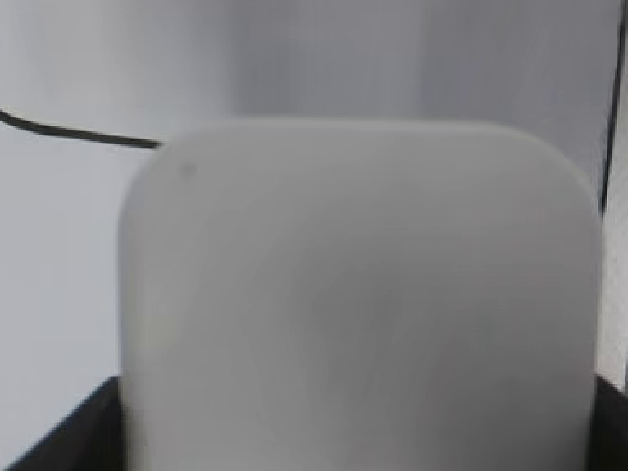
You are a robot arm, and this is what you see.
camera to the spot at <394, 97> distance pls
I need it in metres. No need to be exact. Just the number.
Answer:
0.19
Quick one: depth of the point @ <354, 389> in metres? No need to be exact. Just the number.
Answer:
0.10
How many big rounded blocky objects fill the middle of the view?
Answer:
one
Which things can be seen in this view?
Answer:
a blurry pale rounded object, dark thin lines, pale surfaces, dark gripper parts
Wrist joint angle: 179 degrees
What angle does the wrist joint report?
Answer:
179 degrees
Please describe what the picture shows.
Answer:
A smooth, pale grey object with rounded corners fills most of the view, out of focus, with pale surfaces and thin dark lines behind it and dark parts at the lower left and right edges.
